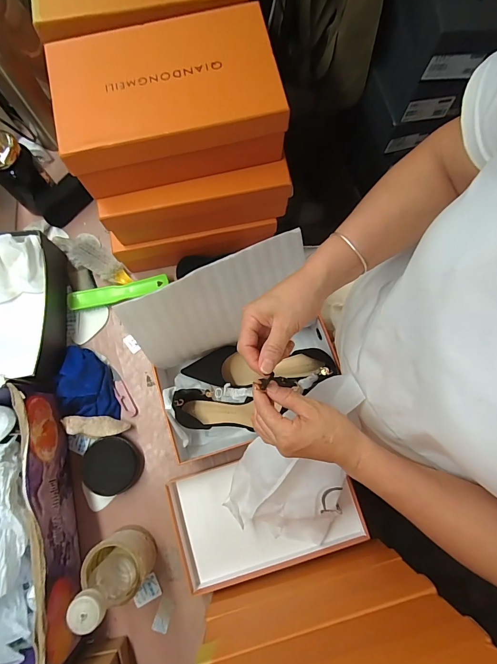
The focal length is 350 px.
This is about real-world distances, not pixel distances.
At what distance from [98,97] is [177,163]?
11.8 centimetres

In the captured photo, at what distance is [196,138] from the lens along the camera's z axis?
447 mm

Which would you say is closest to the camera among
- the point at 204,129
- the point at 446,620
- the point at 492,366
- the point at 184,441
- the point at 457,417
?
the point at 492,366

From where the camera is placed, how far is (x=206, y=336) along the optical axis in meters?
0.538

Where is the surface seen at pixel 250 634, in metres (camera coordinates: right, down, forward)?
(0.002, 0.370, 0.413)

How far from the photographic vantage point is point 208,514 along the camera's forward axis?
1.858 ft

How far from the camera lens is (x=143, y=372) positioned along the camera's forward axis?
0.640 m

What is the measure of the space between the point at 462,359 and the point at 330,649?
0.321 m

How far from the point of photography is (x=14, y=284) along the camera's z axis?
1.980 ft

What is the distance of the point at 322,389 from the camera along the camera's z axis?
1.628ft

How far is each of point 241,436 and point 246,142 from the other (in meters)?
0.455

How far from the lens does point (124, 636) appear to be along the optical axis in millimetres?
541

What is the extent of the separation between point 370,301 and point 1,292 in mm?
609

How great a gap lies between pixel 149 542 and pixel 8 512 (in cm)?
21.3

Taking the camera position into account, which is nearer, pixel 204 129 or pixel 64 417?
pixel 204 129

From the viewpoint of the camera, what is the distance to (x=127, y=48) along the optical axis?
1.475 ft

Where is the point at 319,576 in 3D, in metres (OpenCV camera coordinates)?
(0.103, 0.353, 0.491)

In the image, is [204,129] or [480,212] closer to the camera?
[480,212]

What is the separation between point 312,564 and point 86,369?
48.0 centimetres

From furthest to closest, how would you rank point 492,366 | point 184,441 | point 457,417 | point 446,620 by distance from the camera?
point 184,441 > point 446,620 > point 457,417 > point 492,366

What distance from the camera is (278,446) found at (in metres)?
0.366

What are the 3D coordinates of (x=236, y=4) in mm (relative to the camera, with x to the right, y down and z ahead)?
(-16, -427, 467)

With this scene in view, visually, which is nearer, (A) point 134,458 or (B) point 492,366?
(B) point 492,366
